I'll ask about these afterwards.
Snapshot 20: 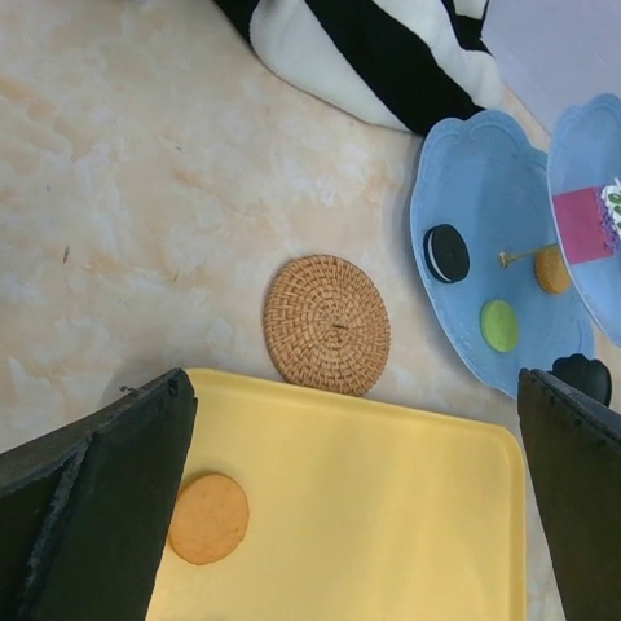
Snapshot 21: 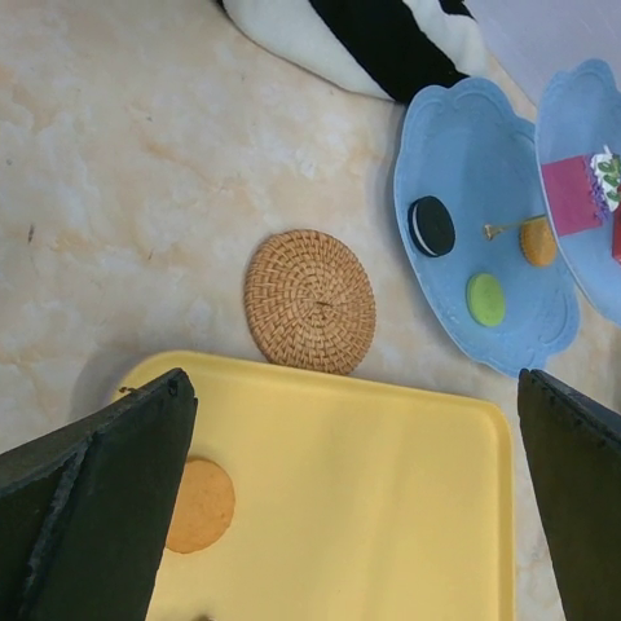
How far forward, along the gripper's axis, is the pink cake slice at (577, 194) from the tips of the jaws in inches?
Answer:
7.6
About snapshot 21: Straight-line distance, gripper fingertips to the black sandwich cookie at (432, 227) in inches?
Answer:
11.6
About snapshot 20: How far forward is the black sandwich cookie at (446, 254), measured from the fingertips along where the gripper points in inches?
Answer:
9.2
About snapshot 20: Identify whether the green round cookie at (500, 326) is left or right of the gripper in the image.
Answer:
right
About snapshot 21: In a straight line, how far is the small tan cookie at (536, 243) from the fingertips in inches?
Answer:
15.9
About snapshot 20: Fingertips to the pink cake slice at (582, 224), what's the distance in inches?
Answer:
10.2
